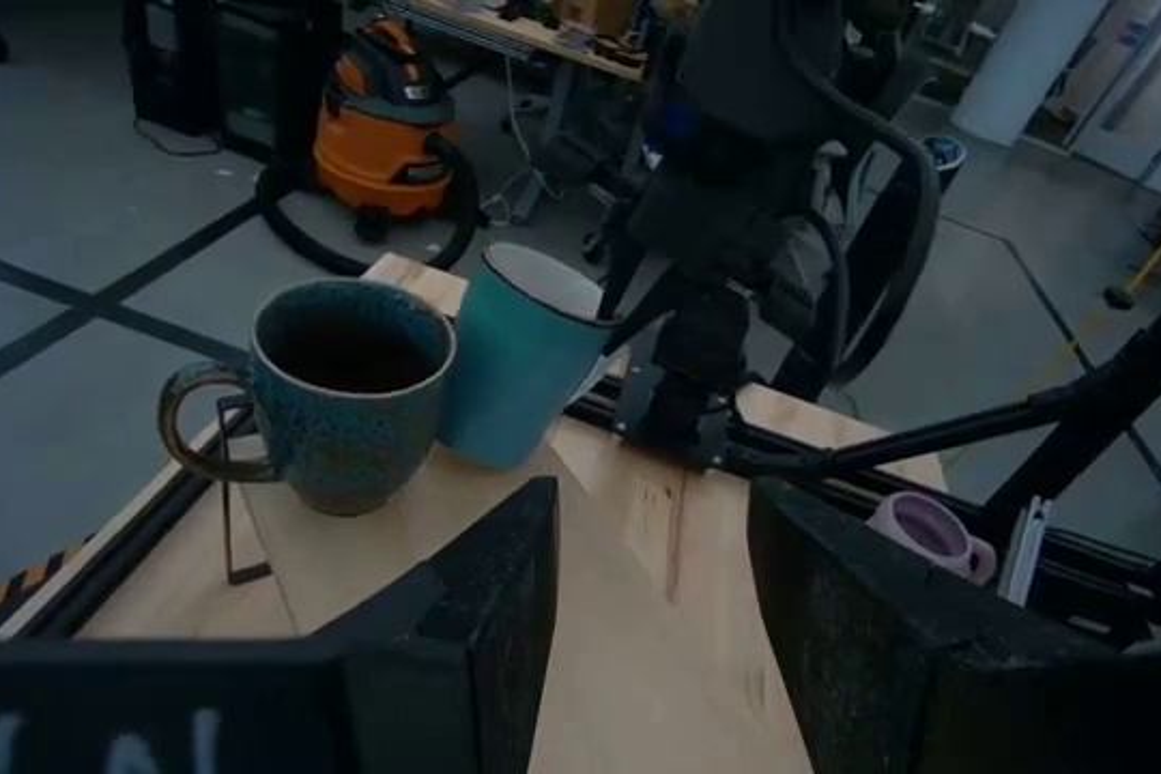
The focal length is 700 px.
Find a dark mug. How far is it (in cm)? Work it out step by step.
Pixel: (351, 342)
Opposite edges: (278, 477), (338, 280)
Span in pixels = sqrt((338 - 278)**2 + (477 - 280)**2) = 206 px
Physical span ~ 11.1 cm
Distance = focal length * physical span / span in pixels = 700 * 11.1 / 206 = 37.7 cm
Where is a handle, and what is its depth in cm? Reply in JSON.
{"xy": [198, 375], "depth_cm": 31.5}
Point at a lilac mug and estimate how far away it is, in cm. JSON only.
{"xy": [910, 519], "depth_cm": 63.9}
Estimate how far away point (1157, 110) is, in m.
5.09
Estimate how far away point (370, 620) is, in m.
0.06
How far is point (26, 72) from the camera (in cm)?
263.4
